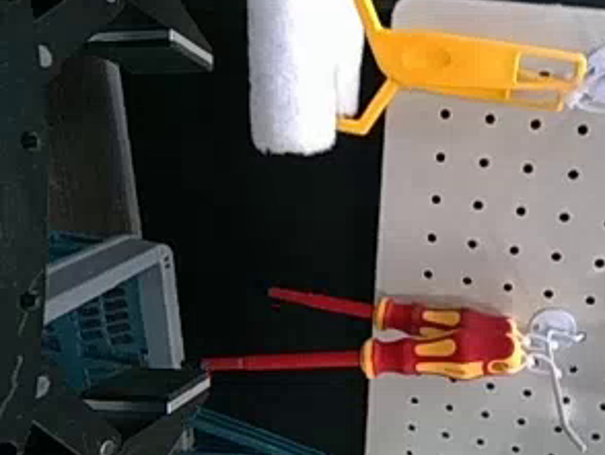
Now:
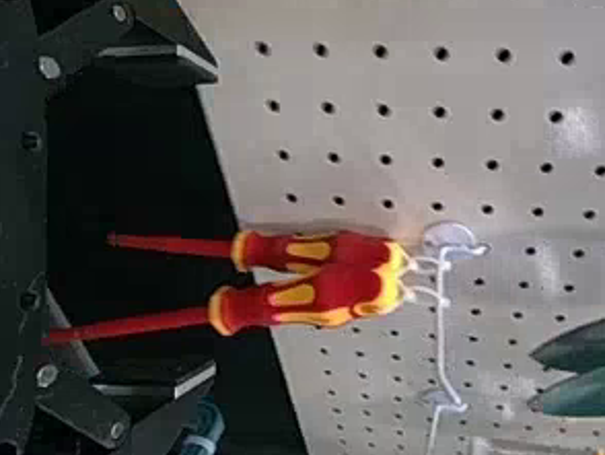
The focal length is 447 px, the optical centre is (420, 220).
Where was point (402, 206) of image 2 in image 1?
[519, 291]
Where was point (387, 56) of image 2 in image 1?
[532, 172]
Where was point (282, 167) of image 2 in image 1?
[428, 248]
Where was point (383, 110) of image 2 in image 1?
[521, 211]
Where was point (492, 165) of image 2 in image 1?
[600, 263]
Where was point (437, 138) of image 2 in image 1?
[559, 237]
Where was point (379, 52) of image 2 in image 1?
[527, 169]
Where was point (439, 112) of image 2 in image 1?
[564, 217]
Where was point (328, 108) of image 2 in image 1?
[477, 205]
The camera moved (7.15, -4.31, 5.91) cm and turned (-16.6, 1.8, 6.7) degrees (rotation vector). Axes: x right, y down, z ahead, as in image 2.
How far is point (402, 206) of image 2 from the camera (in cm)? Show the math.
Match in image 1: (519, 291)
Lens distortion: small
Without the rotation = (519, 291) rotated by (16.6, -1.8, -6.7) degrees = (504, 150)
Parallax in x = 504 − 402 = 102 px
Pixels from centre = 504 − 420 = 84 px
Depth = (focal length × move right − pixels from centre × move ahead) ÷ parallax = (447 × 7.15 − 84 × 5.91) ÷ 102 = (3196.05 − 496.44) ÷ 102 = 2699.61 ÷ 102 = 26.5 cm
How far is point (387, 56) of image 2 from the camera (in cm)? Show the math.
Match in image 1: (532, 172)
Lens distortion: small
Without the rotation = (532, 172) rotated by (16.6, -1.8, -6.7) degrees = (511, 21)
Parallax in x = 511 − 387 = 124 px
Pixels from centre = 511 − 420 = 91 px
Depth = (focal length × move right − pixels from centre × move ahead) ÷ parallax = (447 × 7.15 − 91 × 5.91) ÷ 124 = (3196.05 − 537.81) ÷ 124 = 2658.24 ÷ 124 = 21.4 cm
